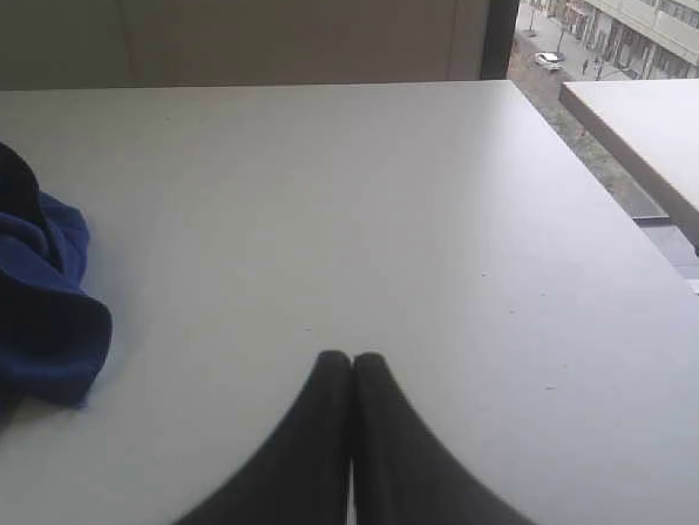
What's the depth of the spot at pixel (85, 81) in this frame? 85.1 cm
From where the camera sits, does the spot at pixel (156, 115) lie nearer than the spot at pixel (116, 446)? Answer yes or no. no
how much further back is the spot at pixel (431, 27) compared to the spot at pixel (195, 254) 48.7 cm
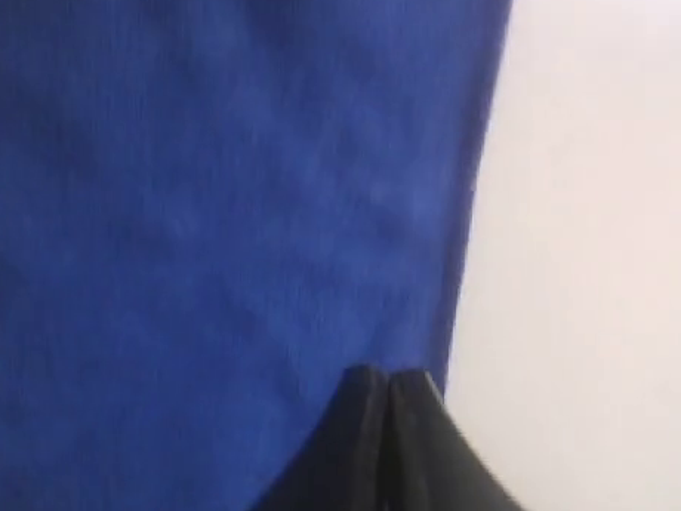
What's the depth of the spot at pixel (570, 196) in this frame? 19.7 cm
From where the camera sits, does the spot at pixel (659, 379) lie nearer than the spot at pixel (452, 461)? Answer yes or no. no
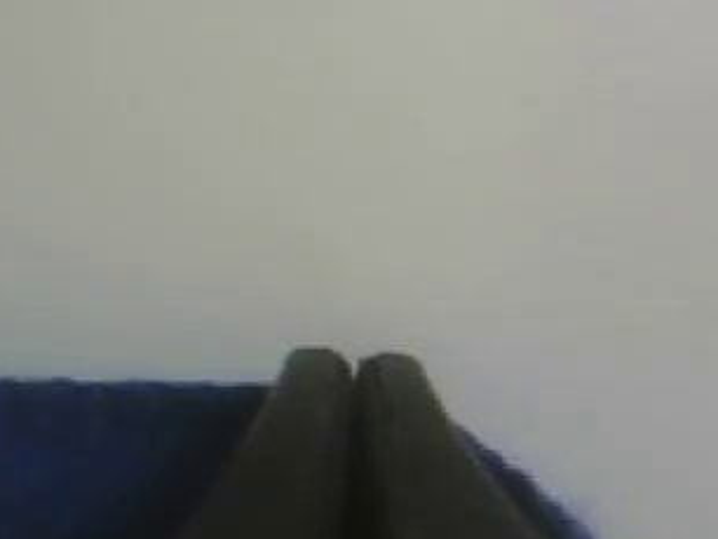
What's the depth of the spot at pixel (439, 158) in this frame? 12.4 cm
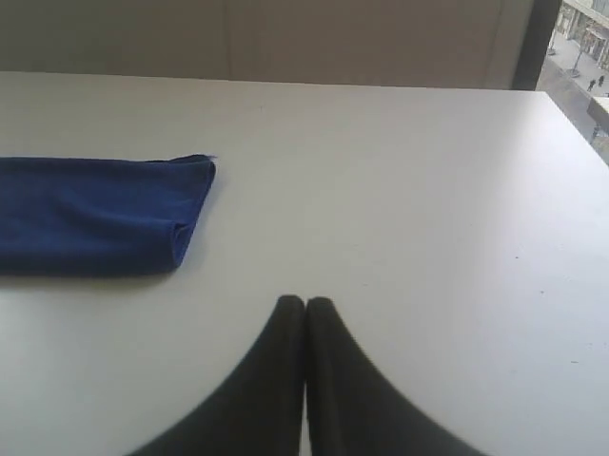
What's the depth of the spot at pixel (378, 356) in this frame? 30.4 cm
